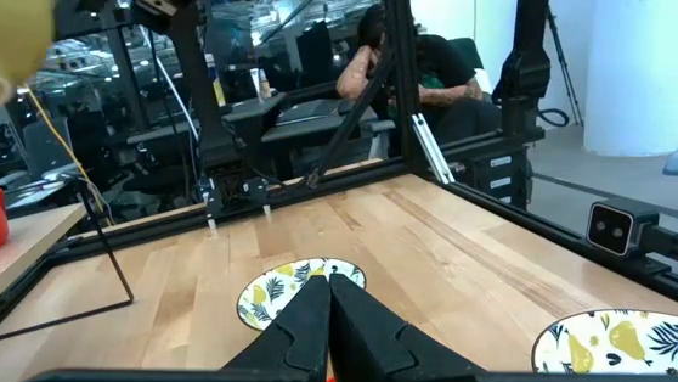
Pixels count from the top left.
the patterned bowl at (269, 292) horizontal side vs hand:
left
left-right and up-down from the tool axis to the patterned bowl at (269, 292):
left 0.035 m, then down 0.147 m
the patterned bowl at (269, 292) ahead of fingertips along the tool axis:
0.256 m
